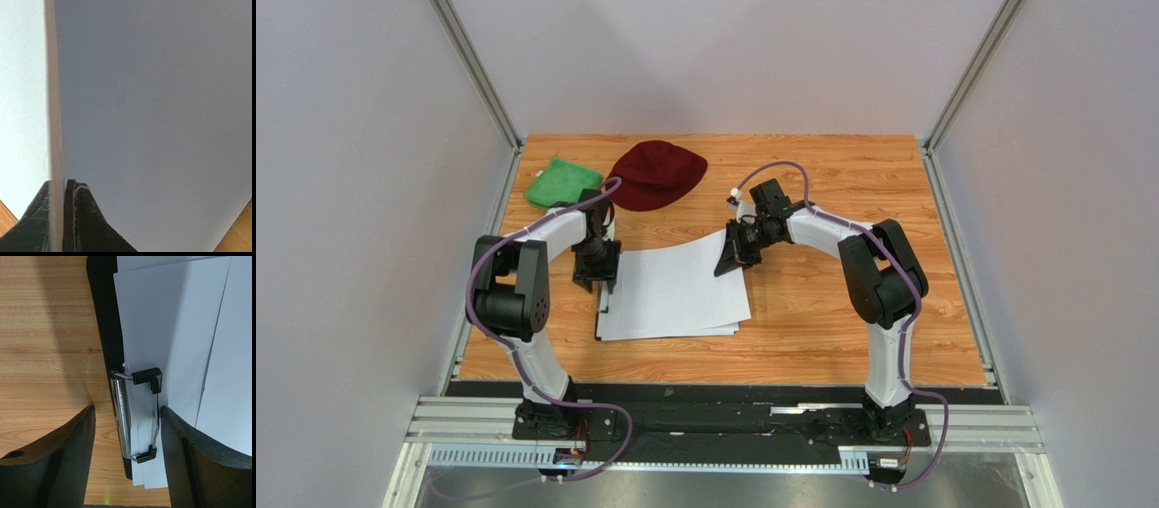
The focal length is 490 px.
Query: the depth at the top sheet at (222, 33)?
Result: Looks like 14.0 cm.
Query: What's the z-distance of pixel (11, 27) from the camera?
Result: Looks like 20.9 cm.
Query: Is pixel (204, 185) more than 38 cm from where the picture was taken? Write 1 for yes and 0 for no.
Result: 0
